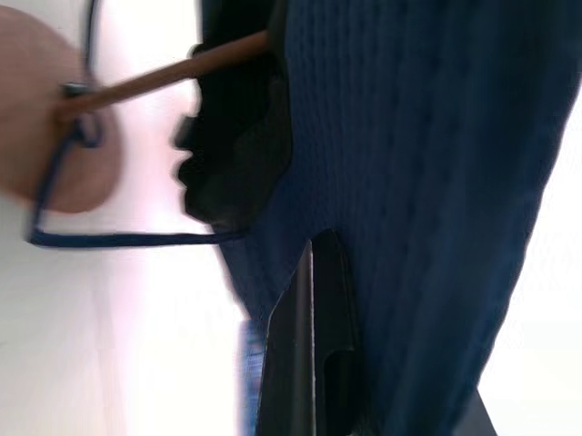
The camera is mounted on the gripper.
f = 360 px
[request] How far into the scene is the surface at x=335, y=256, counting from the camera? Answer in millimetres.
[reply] Roughly 77 millimetres from the viewpoint.
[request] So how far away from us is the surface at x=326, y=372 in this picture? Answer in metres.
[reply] It's about 0.060 metres away.
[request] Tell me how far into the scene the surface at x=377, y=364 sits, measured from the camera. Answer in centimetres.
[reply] Approximately 6.2 centimetres.
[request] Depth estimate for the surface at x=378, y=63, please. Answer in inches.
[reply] Looks like 2.5 inches.
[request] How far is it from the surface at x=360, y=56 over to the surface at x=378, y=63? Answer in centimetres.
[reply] About 0.7 centimetres apart.
